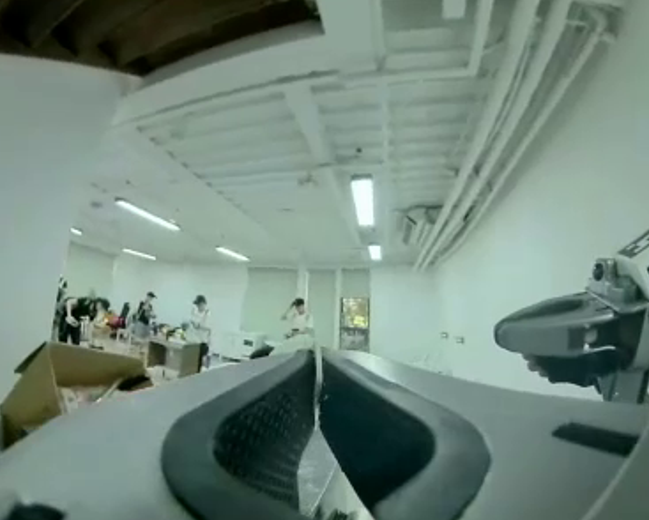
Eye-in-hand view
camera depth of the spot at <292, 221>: 4.31 m
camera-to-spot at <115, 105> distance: 1.24 m
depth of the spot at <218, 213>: 3.96 m
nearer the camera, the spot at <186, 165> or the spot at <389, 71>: the spot at <389, 71>
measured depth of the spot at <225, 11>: 0.85 m
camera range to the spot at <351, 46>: 1.05 m
